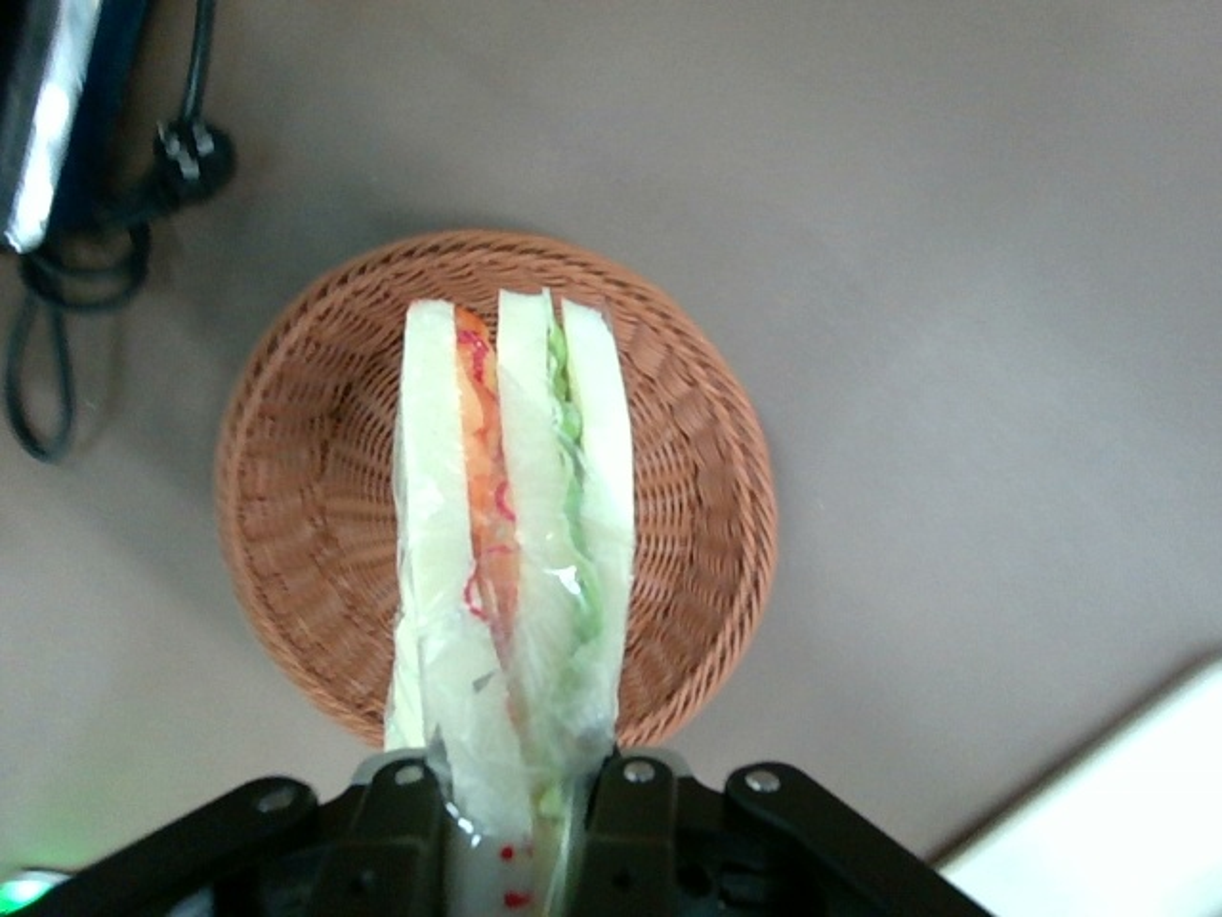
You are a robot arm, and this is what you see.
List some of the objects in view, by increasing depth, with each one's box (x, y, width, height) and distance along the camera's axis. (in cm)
- black power cable: [4, 0, 231, 462], 38.3 cm
- brown wicker basket: [218, 231, 557, 514], 42.5 cm

